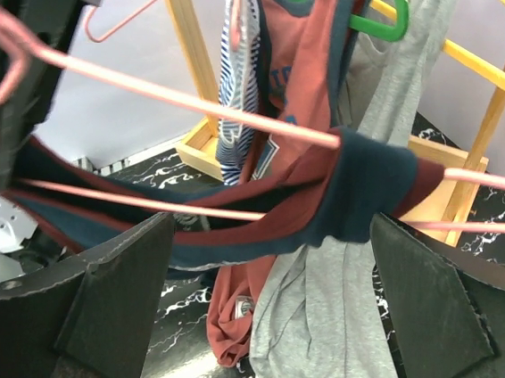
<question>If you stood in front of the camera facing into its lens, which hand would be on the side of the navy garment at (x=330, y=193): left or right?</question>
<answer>left</answer>
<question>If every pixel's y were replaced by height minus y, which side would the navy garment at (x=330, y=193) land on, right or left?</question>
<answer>right</answer>
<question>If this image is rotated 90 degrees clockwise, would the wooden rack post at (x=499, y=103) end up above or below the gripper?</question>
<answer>below</answer>
